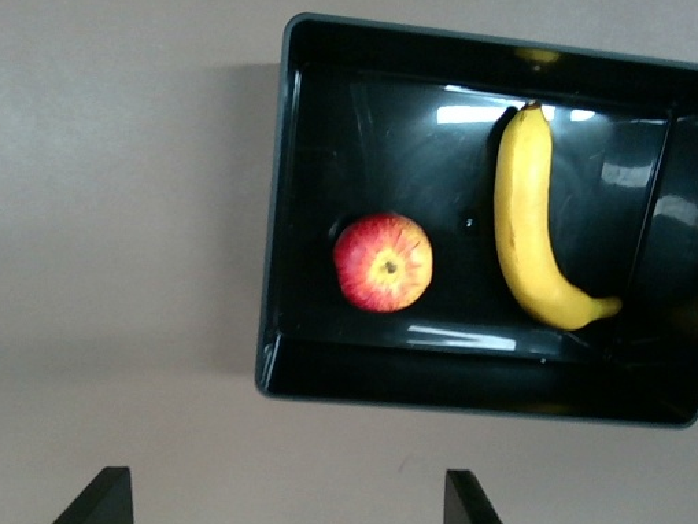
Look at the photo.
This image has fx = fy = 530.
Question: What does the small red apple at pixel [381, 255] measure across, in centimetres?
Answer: 6.9 cm

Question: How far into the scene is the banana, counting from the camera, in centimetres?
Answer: 41.2 cm

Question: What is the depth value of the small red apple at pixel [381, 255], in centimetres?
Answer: 37.6 cm

